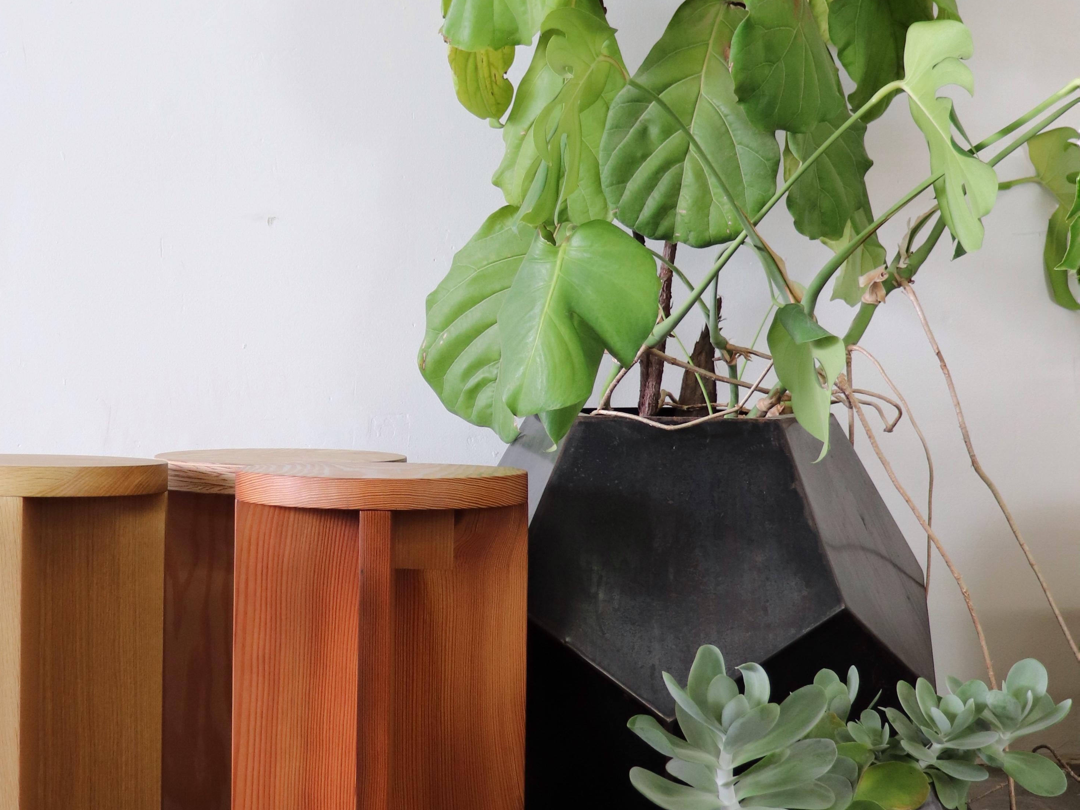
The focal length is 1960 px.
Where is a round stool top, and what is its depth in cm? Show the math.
Pixel: (383, 486)
Edges: (237, 486), (525, 486)
Apparent size = 525 - 237 = 288 px
Physical size ≈ 27.6 cm
Distance = focal length × physical size / apparent size = 1960 × 27.6 / 288 = 187.8 cm
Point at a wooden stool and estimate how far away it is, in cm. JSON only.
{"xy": [378, 688], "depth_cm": 182.5}
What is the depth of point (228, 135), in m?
2.581
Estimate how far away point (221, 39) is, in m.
2.585
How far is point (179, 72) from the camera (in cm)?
258.0
